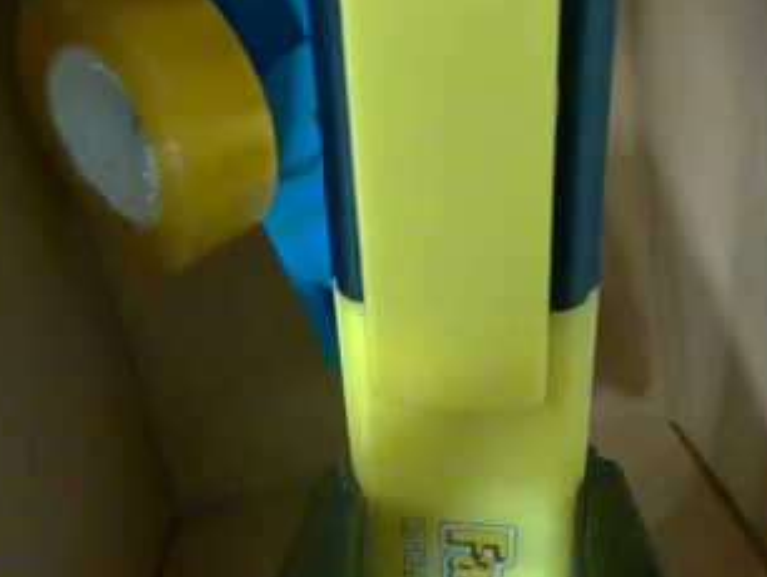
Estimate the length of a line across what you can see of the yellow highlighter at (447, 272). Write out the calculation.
Physical size ~ 2.3 cm
Edge pixels: (337, 272), (597, 272)
Size in pixels = 597 - 337 = 260 px
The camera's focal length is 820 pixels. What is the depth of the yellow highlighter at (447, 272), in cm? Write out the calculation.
Depth = focal length * physical size / size in pixels = 820 * 2.3 / 260 = 7.3 cm
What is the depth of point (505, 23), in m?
0.063
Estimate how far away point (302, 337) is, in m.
0.197
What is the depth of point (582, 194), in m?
0.070
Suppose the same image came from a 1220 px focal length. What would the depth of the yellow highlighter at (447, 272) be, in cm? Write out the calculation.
Depth = focal length * physical size / size in pixels = 1220 * 2.3 / 260 = 10.8 cm
